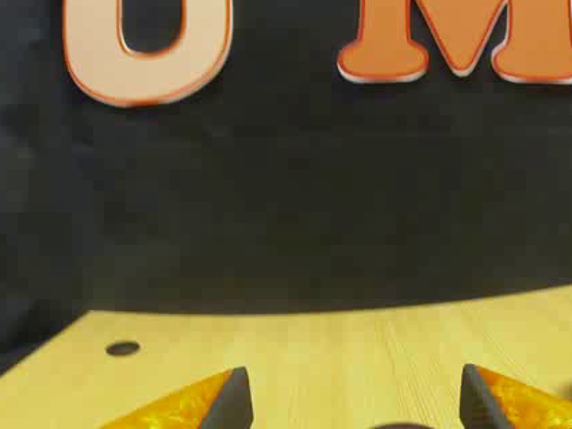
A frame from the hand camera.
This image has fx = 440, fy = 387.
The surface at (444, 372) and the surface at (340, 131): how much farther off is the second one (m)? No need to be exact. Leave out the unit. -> 0.13
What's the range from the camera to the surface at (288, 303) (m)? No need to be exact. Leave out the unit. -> 0.68
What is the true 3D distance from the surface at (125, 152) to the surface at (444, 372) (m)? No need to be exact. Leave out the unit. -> 0.57
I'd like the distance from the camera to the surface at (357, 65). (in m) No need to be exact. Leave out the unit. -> 0.55
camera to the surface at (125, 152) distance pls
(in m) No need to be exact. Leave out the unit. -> 0.63
